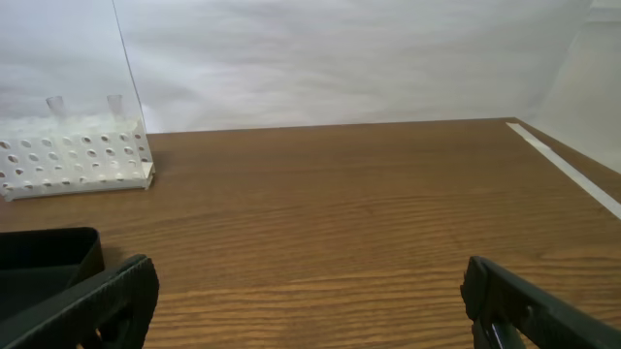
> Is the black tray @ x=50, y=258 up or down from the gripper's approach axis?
down
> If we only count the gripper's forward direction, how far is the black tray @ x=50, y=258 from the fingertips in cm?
16.2
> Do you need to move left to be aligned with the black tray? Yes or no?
Yes
